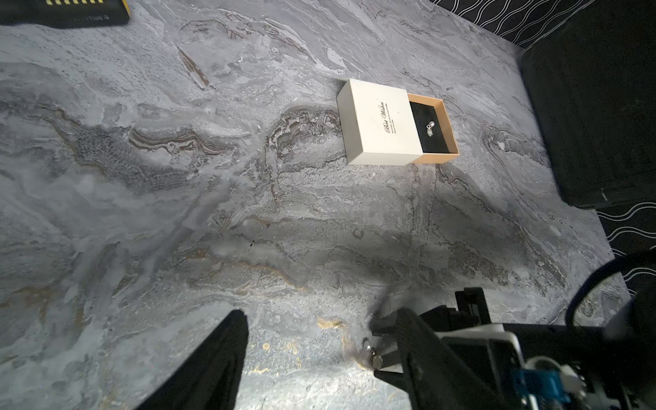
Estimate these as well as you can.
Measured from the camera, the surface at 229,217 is 21.4 cm away.
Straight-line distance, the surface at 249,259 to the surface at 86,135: 16.5 cm.
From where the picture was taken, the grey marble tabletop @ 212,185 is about 21.6 cm away.
